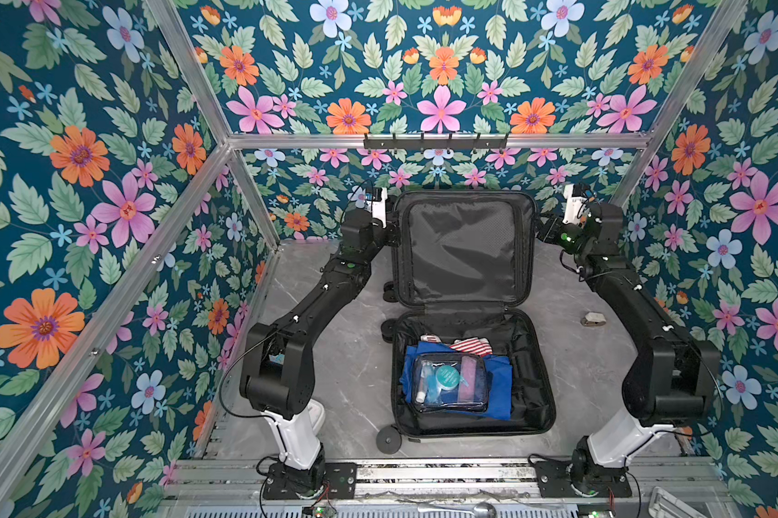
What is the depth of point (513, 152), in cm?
99.5
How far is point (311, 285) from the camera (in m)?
1.107
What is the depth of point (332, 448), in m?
0.799
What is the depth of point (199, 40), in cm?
76.7
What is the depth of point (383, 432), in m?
0.777
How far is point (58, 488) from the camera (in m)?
0.528
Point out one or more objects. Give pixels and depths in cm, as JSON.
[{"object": "black hook rail", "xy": [393, 143], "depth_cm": 93.1}, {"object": "small grey white object", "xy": [588, 319], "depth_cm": 99.0}]
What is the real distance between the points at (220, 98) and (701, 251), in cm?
126.4
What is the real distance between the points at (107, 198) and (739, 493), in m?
1.397
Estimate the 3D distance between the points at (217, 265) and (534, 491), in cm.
98.1
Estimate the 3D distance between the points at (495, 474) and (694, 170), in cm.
87.4
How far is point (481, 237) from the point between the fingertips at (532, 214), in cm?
14.1
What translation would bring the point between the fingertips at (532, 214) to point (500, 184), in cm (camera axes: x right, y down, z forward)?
-2.3, -13.7, 23.5
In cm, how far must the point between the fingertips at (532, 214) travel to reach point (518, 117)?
28.2
